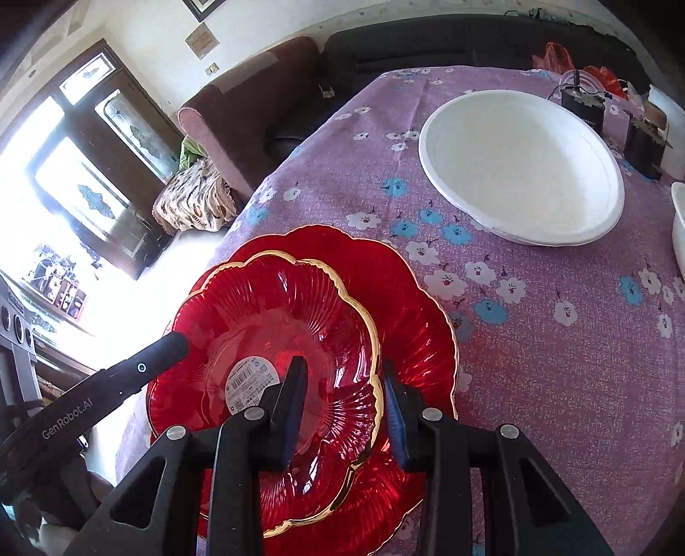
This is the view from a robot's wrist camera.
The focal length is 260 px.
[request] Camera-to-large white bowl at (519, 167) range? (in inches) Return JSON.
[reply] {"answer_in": 6.3}
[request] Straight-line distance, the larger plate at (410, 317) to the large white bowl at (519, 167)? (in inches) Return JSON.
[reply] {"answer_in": 6.7}
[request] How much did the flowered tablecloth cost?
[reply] I can't tell the tablecloth's price from the photo.
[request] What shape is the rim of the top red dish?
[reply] Scalloped, like a flower
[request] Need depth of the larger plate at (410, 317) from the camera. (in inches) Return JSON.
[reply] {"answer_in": 4.5}
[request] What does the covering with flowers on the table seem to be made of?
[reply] It seems to be made of fabric.
